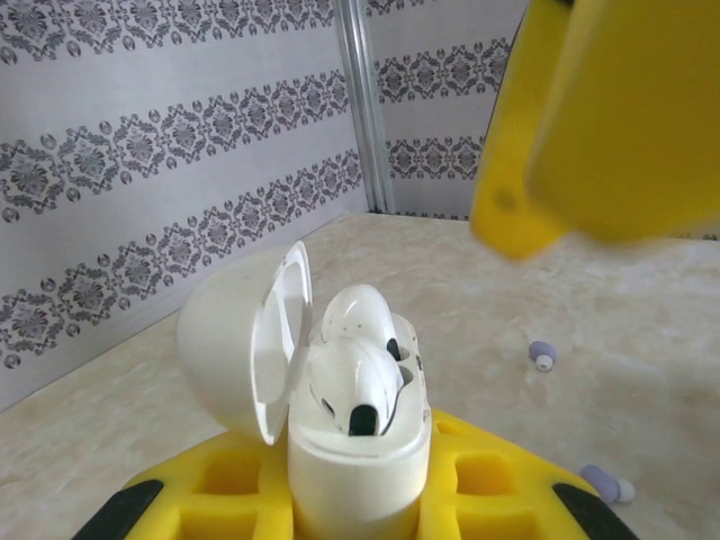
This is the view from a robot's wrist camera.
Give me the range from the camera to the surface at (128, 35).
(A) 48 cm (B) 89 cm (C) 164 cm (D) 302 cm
A
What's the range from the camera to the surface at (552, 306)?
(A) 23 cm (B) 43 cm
B
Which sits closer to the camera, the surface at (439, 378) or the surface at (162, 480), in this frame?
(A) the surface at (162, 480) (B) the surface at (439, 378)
A
